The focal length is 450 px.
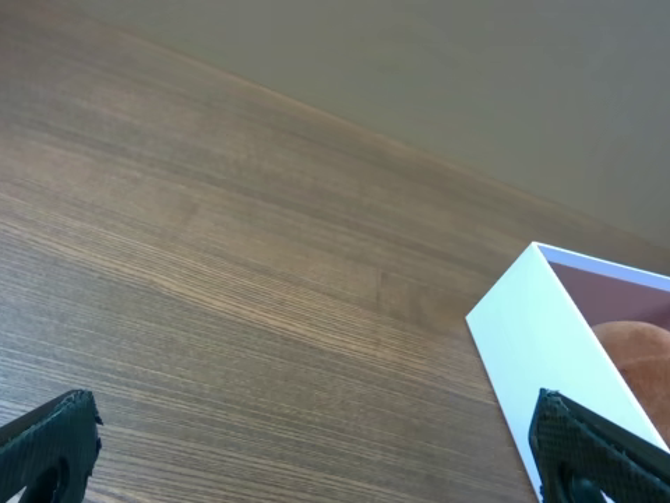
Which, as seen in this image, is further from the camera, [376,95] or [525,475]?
[376,95]

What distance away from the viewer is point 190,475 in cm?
22.0

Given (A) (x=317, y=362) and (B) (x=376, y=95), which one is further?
(B) (x=376, y=95)

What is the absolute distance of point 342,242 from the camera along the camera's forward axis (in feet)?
1.338

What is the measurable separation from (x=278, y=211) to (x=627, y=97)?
47.1 centimetres

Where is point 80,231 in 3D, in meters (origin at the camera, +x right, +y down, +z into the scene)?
(-0.176, -0.014, 0.304)

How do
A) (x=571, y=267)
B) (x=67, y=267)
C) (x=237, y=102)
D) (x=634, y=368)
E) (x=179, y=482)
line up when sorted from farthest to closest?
(x=237, y=102)
(x=571, y=267)
(x=634, y=368)
(x=67, y=267)
(x=179, y=482)

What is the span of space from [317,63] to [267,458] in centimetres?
48.1

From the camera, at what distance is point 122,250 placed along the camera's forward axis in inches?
11.99

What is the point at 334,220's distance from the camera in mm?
427

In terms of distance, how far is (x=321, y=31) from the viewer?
54.8 centimetres

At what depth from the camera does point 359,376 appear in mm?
305

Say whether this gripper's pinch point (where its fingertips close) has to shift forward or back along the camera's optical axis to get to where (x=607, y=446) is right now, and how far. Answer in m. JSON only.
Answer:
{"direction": "back", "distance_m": 0.023}

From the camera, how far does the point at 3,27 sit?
1.499 feet

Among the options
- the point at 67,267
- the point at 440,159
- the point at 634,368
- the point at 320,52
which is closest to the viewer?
the point at 67,267

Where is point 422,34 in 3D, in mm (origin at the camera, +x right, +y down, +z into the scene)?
(104, -259, 543)

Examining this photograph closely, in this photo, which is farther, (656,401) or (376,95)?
(376,95)

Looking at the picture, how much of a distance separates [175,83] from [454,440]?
0.457 m

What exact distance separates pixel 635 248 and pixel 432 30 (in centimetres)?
41.9

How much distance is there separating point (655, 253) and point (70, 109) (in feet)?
2.503

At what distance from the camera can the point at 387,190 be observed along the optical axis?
50.8cm

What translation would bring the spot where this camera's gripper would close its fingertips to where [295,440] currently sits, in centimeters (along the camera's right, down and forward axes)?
(-1.8, 7.3, 16.0)

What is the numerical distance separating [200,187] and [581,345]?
30.7 centimetres

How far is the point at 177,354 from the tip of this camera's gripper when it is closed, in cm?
19.4

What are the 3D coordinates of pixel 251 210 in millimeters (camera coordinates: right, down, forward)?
(-72, -36, 391)

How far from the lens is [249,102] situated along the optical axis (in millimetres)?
539

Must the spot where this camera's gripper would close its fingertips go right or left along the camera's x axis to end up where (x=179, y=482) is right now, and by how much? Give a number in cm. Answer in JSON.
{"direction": "left", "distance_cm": 7.1}
